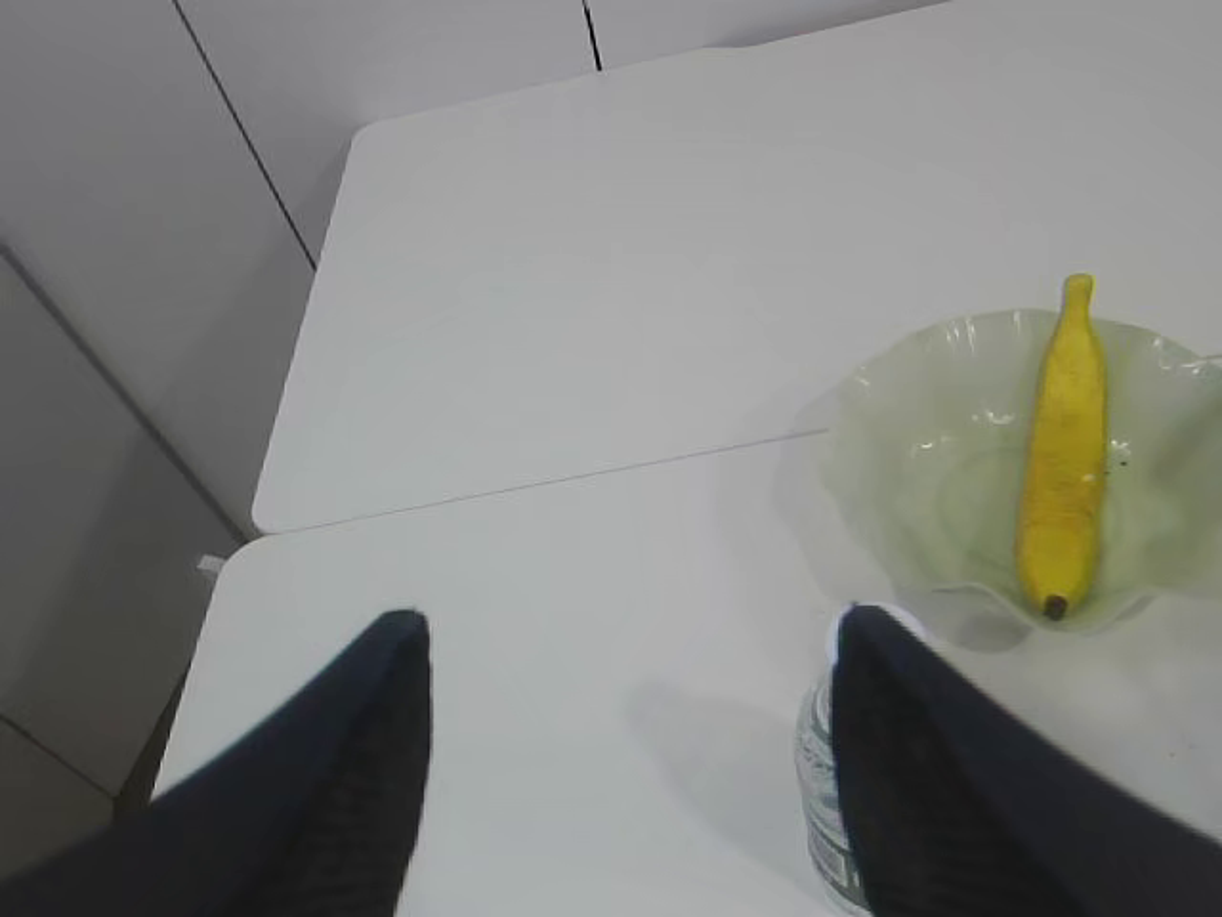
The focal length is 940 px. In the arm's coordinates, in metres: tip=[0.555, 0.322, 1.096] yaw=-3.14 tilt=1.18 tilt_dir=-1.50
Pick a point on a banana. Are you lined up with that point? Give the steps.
Banana: pixel (1060, 469)
Where the gripper would land if lowered vertically: below the picture
Gap right in the picture: about 0.187 m
Gap up in the picture: about 0.280 m
Picture right, in the arm's axes = (cos(yaw), sin(yaw)) = (cos(-3.14), sin(-3.14)) = (-1.000, -0.002)
Picture up, in the arm's axes = (-sin(yaw), cos(yaw)) = (0.002, -1.000)
Move = gap right * picture right + gap up * picture up = 0.187 * (-1.000, -0.002) + 0.280 * (0.002, -1.000) = (-0.186, -0.280) m
New position = tip + move = (0.555, 0.322) + (-0.186, -0.280) = (0.369, 0.042) m
Length of the move = sqrt((-0.186)^2 + (-0.280)^2) = 0.336 m
Lined up (within 0.02 m)? 0.336 >= 0.02, so no
